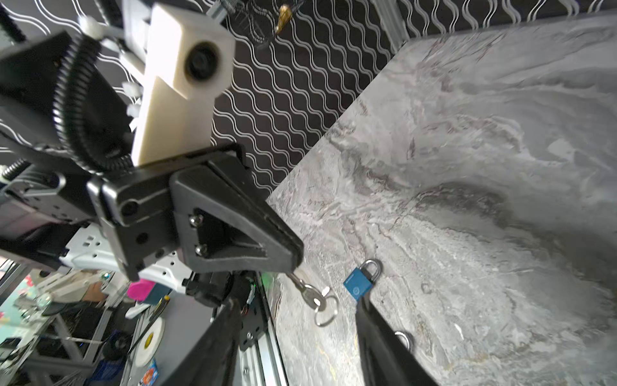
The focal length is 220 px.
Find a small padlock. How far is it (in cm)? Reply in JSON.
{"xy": [358, 284], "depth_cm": 33.2}
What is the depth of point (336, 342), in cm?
32.2
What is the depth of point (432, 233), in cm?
31.5
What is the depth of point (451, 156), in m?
0.357
